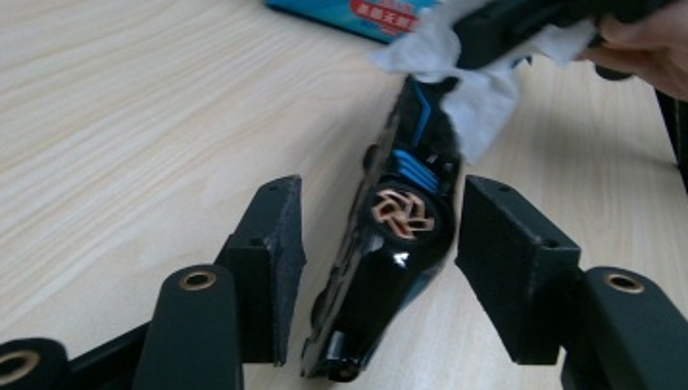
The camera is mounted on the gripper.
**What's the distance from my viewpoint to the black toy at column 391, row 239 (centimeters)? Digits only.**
8.7

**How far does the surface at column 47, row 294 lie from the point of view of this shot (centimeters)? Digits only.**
13.4

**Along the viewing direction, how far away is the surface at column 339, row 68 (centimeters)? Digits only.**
27.4

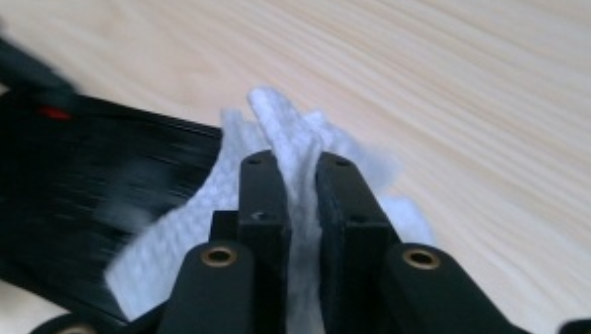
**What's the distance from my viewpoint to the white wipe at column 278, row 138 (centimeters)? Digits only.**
10.6

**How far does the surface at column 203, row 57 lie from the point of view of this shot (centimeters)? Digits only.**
21.9

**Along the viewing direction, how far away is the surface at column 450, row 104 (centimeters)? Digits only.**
19.7

